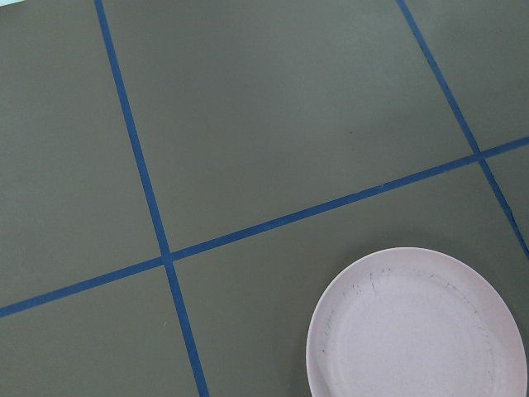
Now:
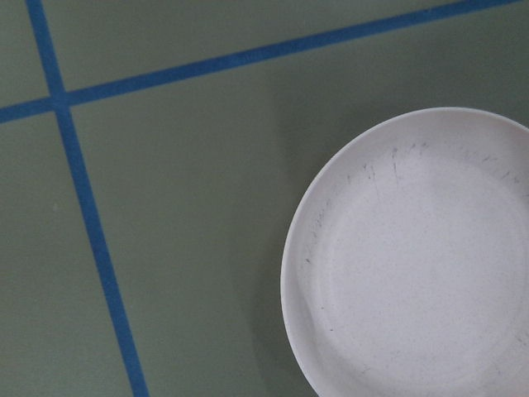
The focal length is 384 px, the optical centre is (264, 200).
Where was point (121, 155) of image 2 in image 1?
[203, 289]
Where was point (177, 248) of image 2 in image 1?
[238, 347]
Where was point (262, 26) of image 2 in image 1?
[283, 205]
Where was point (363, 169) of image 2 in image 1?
[352, 288]
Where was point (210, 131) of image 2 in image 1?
[256, 270]
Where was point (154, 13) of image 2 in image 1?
[220, 203]
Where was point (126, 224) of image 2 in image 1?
[207, 332]
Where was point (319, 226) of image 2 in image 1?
[328, 327]
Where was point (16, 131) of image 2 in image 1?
[142, 278]
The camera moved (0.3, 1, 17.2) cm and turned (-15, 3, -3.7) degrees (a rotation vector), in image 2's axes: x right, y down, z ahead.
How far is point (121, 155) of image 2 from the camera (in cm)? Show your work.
Same point in image 1: (203, 289)
Lens distortion: small
Corrected for the turn = (203, 289) rotated by (15, -3, 3.7) degrees = (182, 183)
Parallax in x = 182 - 121 = 61 px
Pixels from centre = 182 - 264 = -82 px
Depth = (focal length · move right - pixels from centre · move ahead) / parallax = (384 · 0.3 - (-82) · 17.2) / 61 = (115.2 - (-1410.4)) / 61 = 1525.6 / 61 = 25.0 cm
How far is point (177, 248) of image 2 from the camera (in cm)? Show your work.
Same point in image 1: (238, 347)
Lens distortion: small
Corrected for the turn = (238, 347) rotated by (15, -3, 3.7) degrees = (214, 238)
Parallax in x = 214 - 177 = 37 px
Pixels from centre = 214 - 264 = -50 px
Depth = (focal length · move right - pixels from centre · move ahead) / parallax = (384 · 0.3 - (-50) · 17.2) / 37 = (115.2 - (-860)) / 37 = 975.2 / 37 = 26.4 cm
